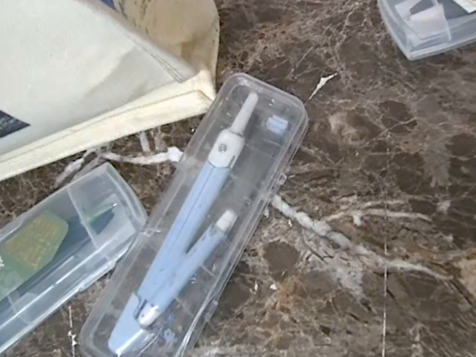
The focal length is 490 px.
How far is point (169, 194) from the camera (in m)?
0.233
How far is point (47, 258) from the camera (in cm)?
22.6
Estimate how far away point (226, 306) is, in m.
0.224
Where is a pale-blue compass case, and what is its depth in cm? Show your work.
Position in the image: (192, 233)
Edges: (154, 209), (239, 258)
Size in the image = √((239 − 154)² + (258 − 209)²) = 98 px
Physical size ≈ 4.7 cm
Distance = focal length × physical size ÷ size in the image = 490 × 4.7 ÷ 98 = 23.5 cm
